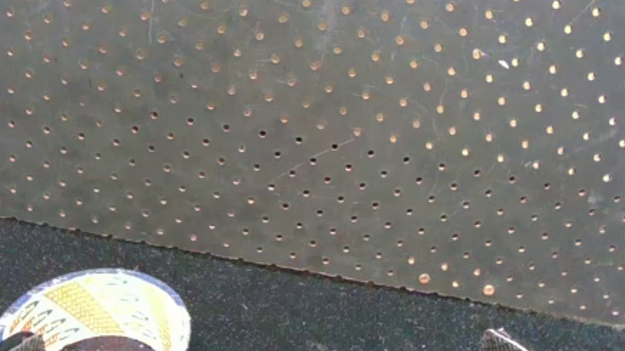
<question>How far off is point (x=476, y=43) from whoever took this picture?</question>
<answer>12.7 in</answer>
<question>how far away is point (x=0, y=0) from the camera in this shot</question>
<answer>12.0 in</answer>
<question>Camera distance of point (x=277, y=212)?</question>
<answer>14.4 in</answer>
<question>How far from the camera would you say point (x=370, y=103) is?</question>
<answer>13.2 in</answer>
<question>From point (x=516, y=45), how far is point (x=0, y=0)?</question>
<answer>13.7 in</answer>
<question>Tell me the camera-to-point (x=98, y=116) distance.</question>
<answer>13.2 in</answer>
